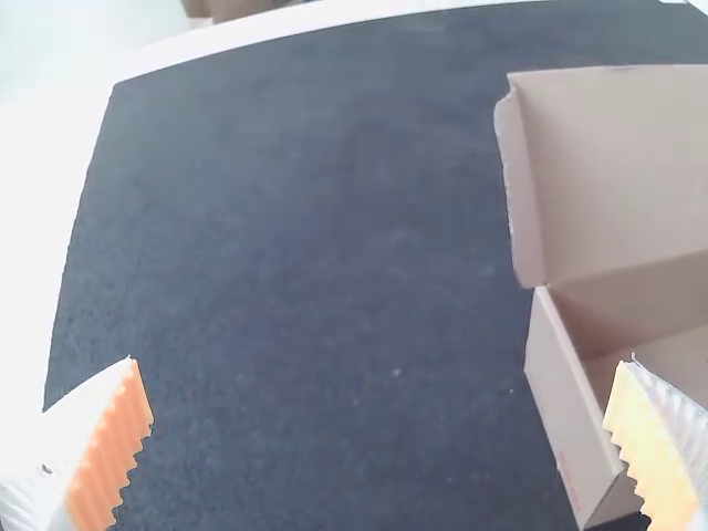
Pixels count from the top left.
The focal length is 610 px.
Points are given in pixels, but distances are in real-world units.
Prompt: How far are pixel [262, 112] and pixel [289, 51] from each other? Reply in plain English.
Response: My estimate is 16.2 cm.

Prompt: Find the difference in distance from the camera, pixel [262, 112] versus pixel [173, 360]. Reply in plain English.
Response: Roughly 23.2 cm farther from the camera.

Prompt: Given 80 cm, is pixel [344, 379] nearer the camera than that?
Response: Yes

Prompt: Which is nearer to the camera, would you say: pixel [517, 241] or pixel [312, 302]? Reply in plain English.
Response: Should be pixel [517, 241].

Prompt: If you stretched a string from pixel [517, 241] straight to pixel [290, 438], how long would it be? Reply in plain English.
Response: Around 20.9 cm.

Prompt: Camera-to-pixel [290, 438] range? Reply in plain English.
Response: I'd say 38.6 cm.

Prompt: Would you say pixel [289, 51] sits under 200 cm away from the camera?
Response: Yes

